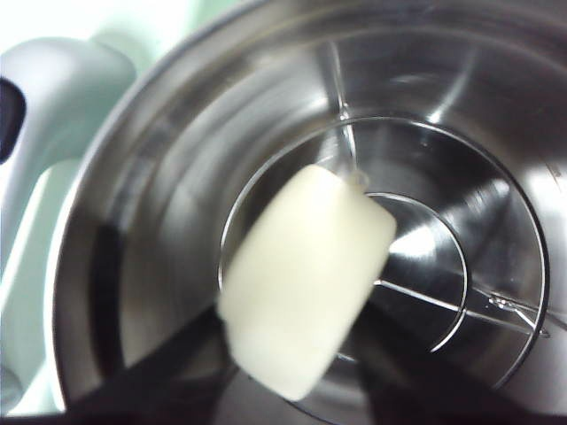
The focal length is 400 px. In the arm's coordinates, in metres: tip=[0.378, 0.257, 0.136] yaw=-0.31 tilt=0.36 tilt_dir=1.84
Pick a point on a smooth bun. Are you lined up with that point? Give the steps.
Smooth bun: at (306, 279)
Going straight down, the gripper lands at: (293, 307)
Error right in the image ≈ 0.007 m
Error up in the image ≈ 0.014 m
Image right, in the arm's axes = (cos(yaw), sin(yaw)) = (cos(-0.31), sin(-0.31)) = (0.952, -0.305)
Image up, in the arm's axes = (-sin(yaw), cos(yaw)) = (0.305, 0.952)
Move = error right · image right + error up · image up = 0.007 · (0.952, -0.305) + 0.014 · (0.305, 0.952) = (0.011, 0.011) m
Goal = tip + move = (0.378, 0.257) + (0.011, 0.011) = (0.389, 0.268) m
Distance to move = √(0.011² + 0.011²) = 0.016 m
Lined up (within 0.02 m)? 0.016 < 0.02, so yes
